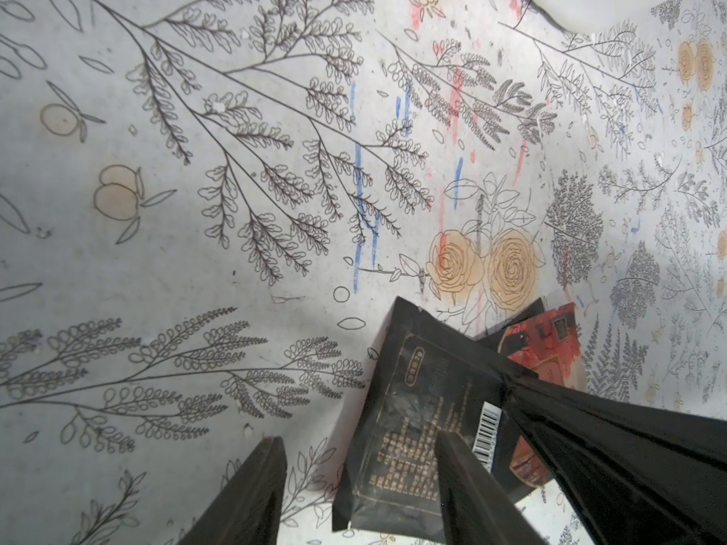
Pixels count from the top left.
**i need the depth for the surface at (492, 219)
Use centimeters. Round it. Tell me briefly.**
Around 15cm.

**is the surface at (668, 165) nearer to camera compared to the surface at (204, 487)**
no

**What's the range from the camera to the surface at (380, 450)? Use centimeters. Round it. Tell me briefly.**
12cm from the camera.

